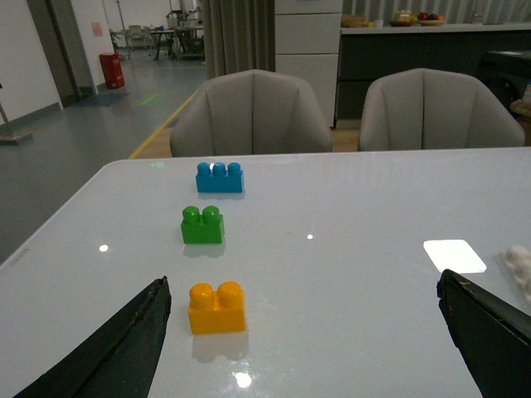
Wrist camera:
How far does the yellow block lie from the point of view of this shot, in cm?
37.5
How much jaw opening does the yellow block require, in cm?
6.4
